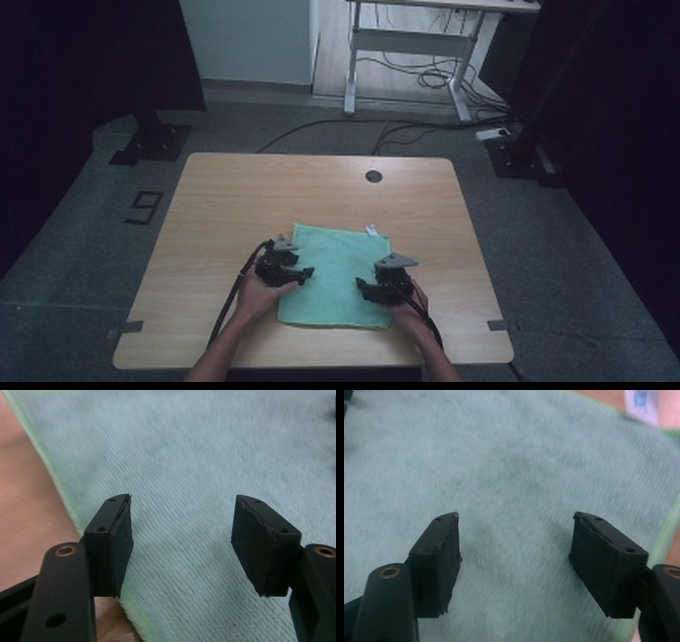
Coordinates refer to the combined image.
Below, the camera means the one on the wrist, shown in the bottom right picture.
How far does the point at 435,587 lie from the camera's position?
66 millimetres

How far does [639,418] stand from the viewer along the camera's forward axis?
0.535ft

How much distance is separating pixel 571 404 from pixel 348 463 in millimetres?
160

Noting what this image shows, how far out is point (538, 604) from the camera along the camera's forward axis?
100mm

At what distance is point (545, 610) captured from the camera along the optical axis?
99mm

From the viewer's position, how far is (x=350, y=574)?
102 mm

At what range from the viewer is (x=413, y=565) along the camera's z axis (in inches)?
2.54

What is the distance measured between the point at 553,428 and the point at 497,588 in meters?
0.113

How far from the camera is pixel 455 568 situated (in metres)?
0.088

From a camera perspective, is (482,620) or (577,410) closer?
(482,620)

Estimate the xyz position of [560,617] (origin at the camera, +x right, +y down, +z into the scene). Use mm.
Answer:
(20, 43, 97)

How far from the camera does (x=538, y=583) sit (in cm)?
10.4

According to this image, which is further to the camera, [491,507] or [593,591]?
[491,507]

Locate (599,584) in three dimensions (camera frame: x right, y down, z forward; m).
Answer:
(0.028, 0.022, 0.076)

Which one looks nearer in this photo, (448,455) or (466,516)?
(466,516)

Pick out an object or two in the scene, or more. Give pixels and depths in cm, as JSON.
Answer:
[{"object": "white label", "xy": [641, 400], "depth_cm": 17.3}, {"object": "cloth", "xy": [485, 469], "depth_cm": 13.8}]

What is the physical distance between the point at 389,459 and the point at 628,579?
0.145 meters

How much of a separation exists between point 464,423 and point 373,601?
13.7 cm
